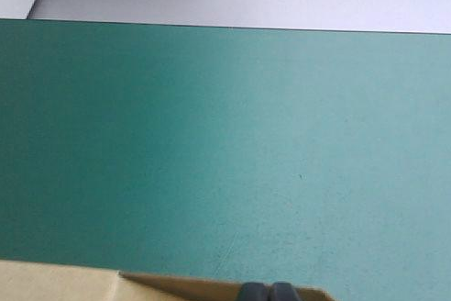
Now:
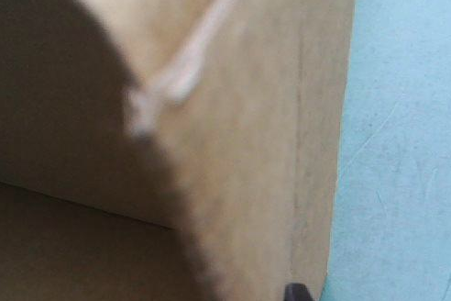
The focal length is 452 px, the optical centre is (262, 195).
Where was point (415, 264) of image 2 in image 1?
out of view
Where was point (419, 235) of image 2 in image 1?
out of view
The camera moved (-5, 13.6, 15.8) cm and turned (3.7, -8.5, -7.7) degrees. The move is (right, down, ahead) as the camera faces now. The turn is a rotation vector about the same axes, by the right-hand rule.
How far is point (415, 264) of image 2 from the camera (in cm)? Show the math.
In image 1: out of view, so can't triangulate
Depth by eye ≈ 21.9 cm
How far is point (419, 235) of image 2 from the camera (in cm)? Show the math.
In image 1: out of view, so can't triangulate
Depth by eye ≈ 22.7 cm
